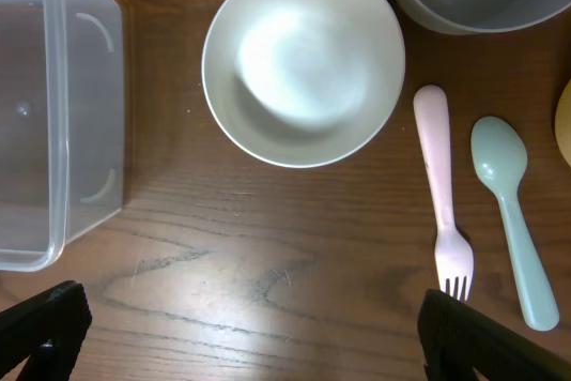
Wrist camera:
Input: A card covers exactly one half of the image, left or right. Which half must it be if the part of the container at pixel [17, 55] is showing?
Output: Right
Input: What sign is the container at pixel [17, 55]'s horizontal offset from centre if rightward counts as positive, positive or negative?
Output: Negative
